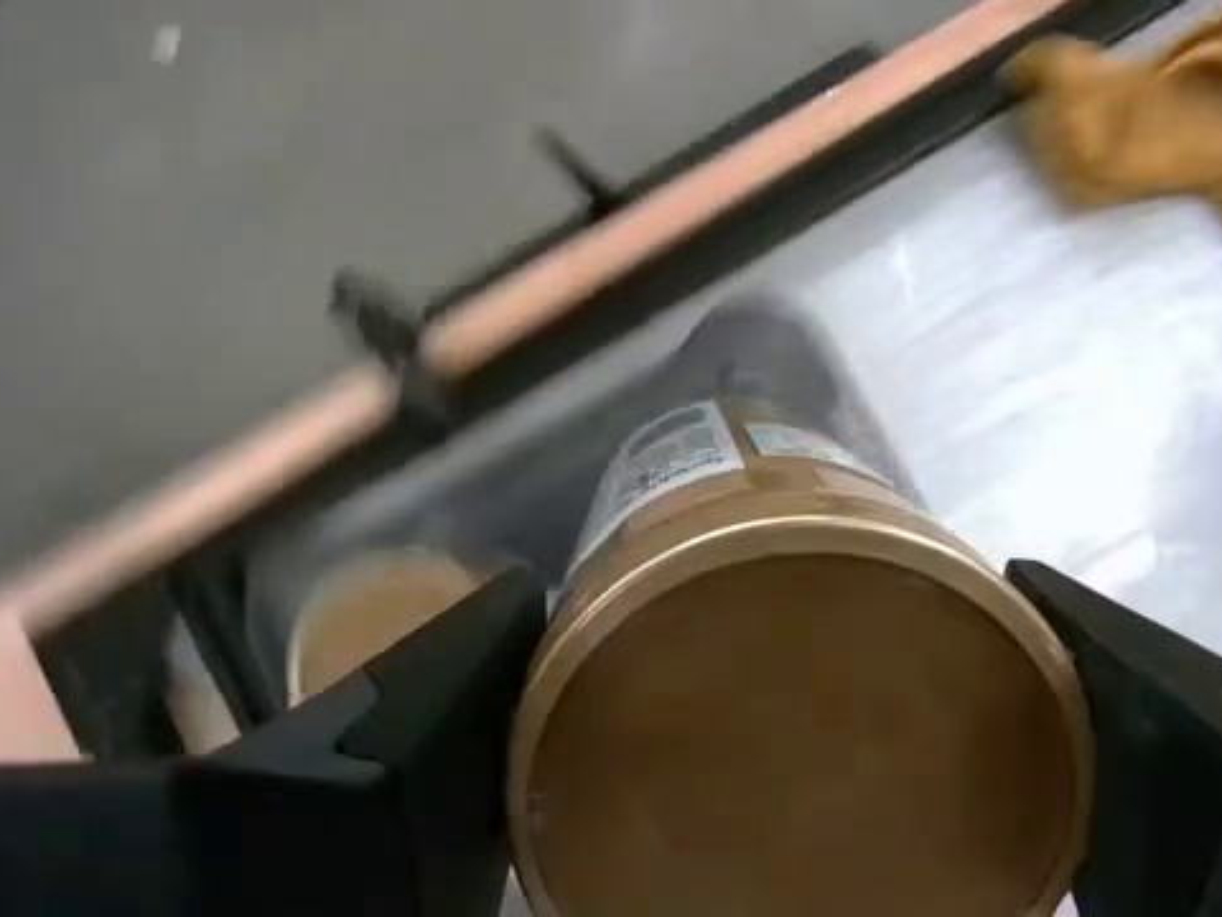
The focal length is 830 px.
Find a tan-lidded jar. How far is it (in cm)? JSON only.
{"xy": [800, 750], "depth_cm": 8.0}
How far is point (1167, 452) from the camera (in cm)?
31.8
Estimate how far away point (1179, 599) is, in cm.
31.3
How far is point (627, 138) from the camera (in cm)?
125.7
